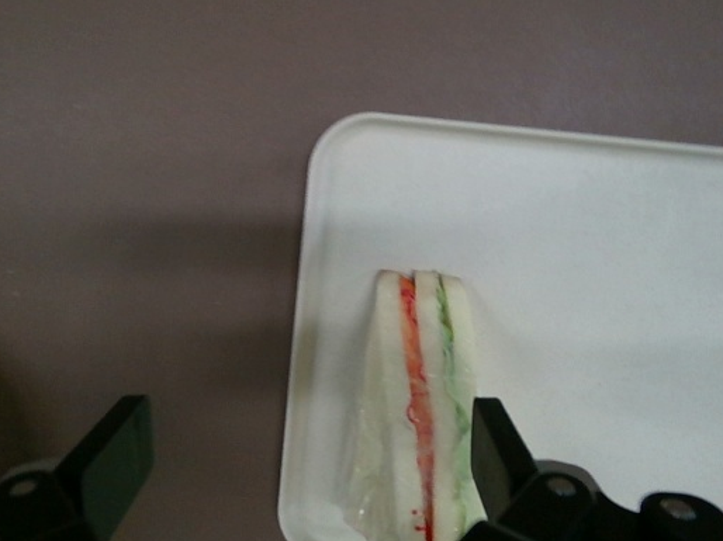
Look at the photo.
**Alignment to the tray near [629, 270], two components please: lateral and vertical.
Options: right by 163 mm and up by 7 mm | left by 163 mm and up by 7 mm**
right by 163 mm and up by 7 mm

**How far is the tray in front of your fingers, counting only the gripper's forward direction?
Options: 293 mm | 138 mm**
138 mm

